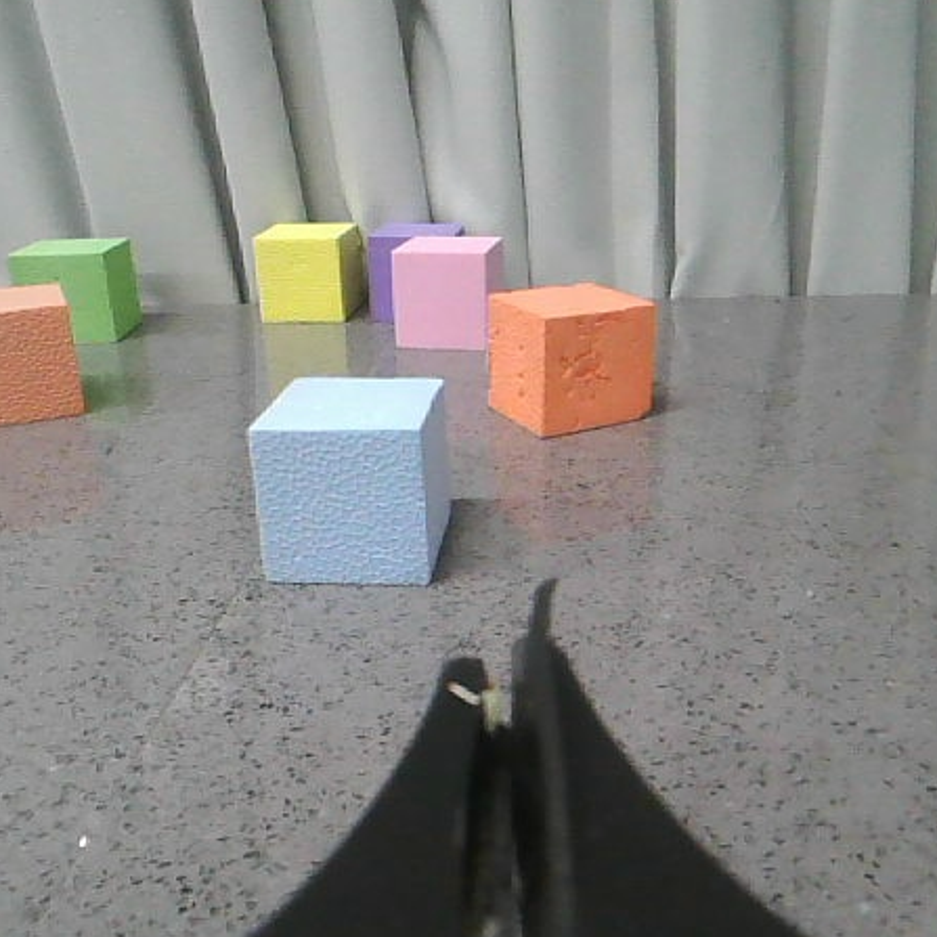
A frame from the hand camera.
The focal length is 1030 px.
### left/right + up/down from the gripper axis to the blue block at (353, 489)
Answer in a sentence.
In the gripper's frame, pointing the fingers straight at the blue block at (353, 489) calls for a shift of 5.1 centimetres left and 6.6 centimetres down.

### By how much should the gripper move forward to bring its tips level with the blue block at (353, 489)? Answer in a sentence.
In the pointing direction, the distance still to close between the jaws and the blue block at (353, 489) is 22.8 centimetres.

